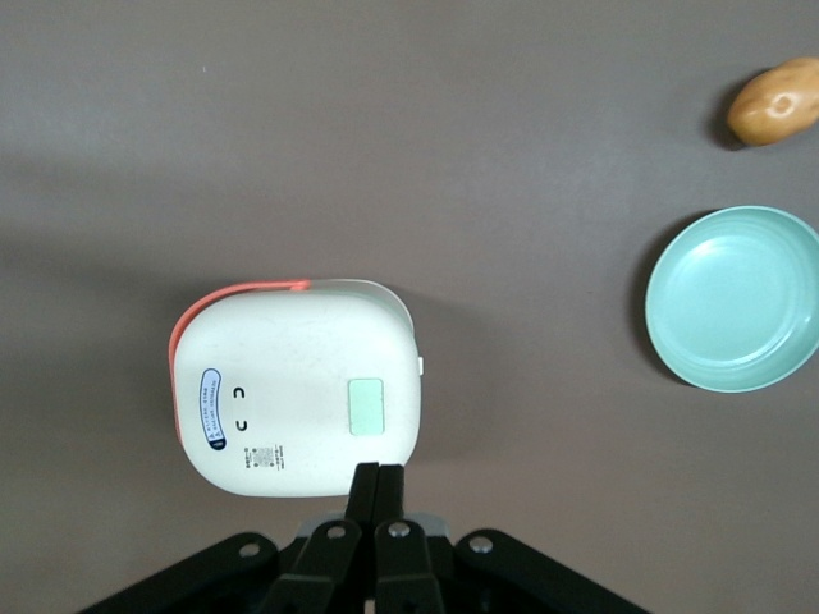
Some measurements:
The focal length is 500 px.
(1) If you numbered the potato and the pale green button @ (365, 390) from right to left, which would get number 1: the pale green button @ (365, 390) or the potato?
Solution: The potato
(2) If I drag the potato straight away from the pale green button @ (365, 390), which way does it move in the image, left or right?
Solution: Right
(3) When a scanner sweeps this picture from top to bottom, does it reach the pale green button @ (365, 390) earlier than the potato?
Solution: No
